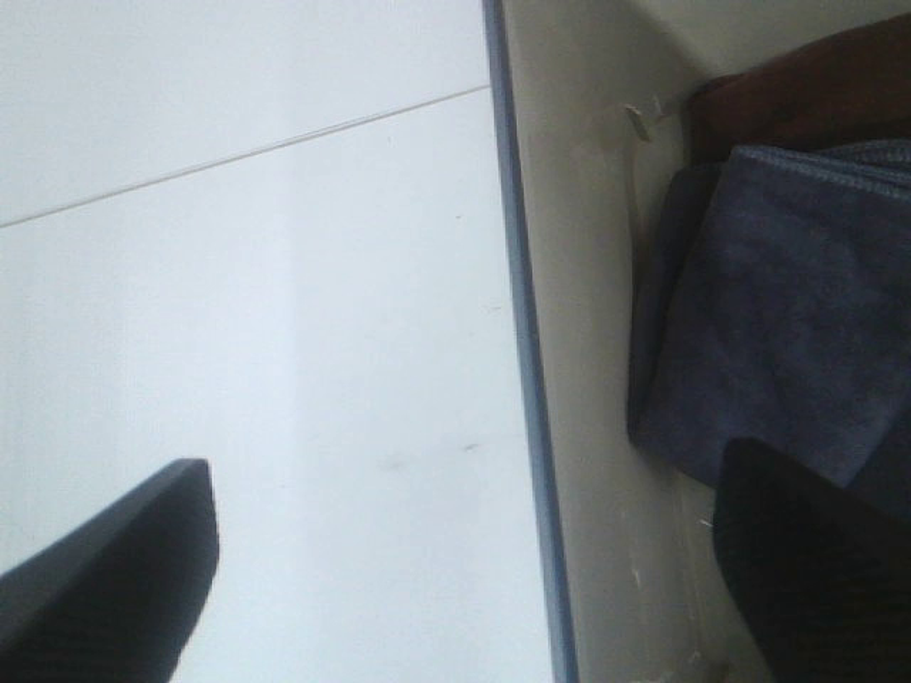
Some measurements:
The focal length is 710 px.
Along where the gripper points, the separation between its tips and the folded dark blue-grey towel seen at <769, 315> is 0.221 metres.
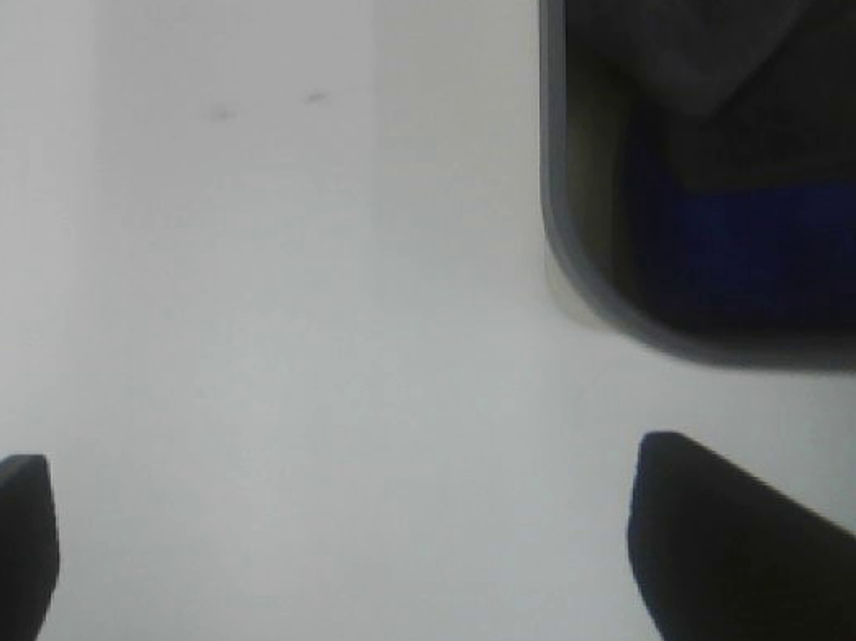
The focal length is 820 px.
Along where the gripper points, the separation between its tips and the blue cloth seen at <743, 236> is 0.265 metres.
